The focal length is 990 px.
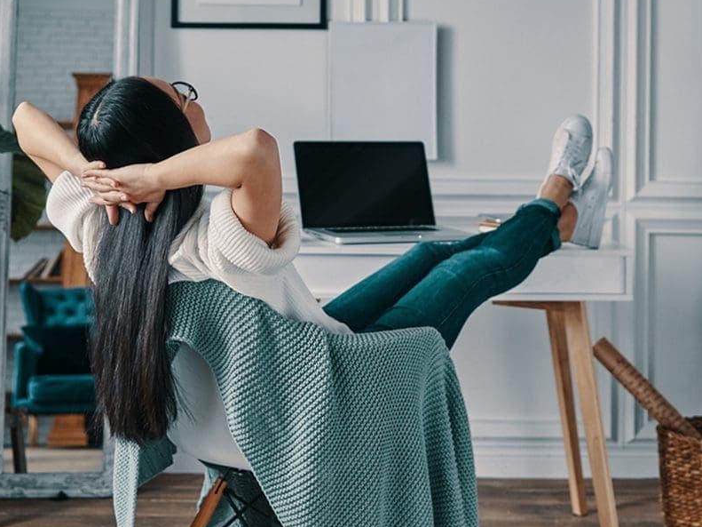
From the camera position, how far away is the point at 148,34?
2.97 meters

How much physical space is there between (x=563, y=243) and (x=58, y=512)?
1.52m

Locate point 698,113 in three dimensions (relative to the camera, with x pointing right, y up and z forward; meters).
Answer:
(1.06, 0.46, 3.12)

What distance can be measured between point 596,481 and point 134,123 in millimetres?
1634

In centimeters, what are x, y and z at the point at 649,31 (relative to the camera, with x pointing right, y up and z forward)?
(90, 70, 308)

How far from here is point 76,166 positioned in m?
1.42

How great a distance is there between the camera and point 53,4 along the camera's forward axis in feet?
9.29

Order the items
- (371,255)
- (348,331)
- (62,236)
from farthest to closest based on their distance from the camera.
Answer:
1. (62,236)
2. (371,255)
3. (348,331)

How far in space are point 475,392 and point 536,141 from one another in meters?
0.79

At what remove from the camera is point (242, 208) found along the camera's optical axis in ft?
4.17

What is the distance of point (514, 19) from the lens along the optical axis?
3.07 metres

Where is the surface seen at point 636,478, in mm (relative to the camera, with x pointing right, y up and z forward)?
(880, -663, 3144)

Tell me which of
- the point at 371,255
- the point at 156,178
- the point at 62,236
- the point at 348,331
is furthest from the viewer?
the point at 62,236

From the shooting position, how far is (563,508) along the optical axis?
9.26 ft

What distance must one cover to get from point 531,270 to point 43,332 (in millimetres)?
1513

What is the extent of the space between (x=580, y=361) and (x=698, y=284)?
2.72ft

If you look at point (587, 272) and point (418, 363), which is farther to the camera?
point (587, 272)

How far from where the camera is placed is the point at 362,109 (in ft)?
9.92

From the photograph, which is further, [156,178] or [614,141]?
[614,141]

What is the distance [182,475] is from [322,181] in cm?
101

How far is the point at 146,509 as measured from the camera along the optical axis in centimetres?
269

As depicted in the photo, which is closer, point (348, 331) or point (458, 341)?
point (348, 331)

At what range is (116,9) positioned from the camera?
2.87 meters
